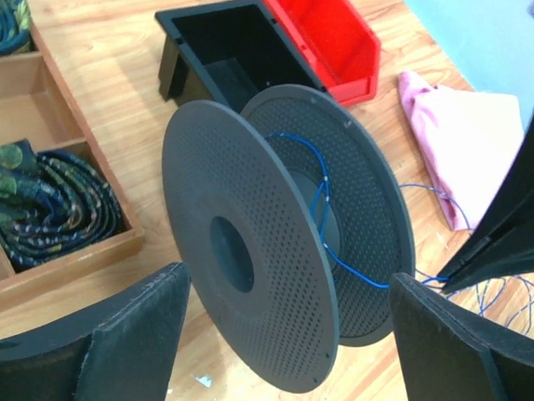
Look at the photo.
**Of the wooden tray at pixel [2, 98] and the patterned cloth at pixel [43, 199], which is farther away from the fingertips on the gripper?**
wooden tray

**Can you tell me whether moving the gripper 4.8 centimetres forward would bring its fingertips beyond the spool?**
yes

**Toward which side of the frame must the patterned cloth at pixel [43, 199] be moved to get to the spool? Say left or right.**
right

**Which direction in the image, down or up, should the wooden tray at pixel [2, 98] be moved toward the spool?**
down

